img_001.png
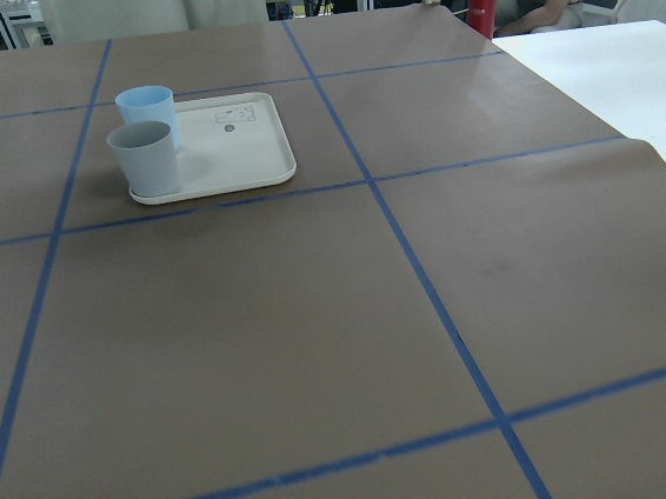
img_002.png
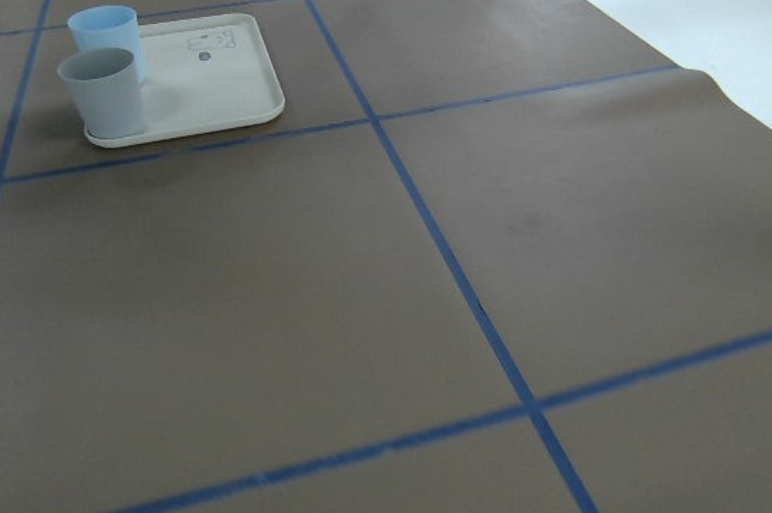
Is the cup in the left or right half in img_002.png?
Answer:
left
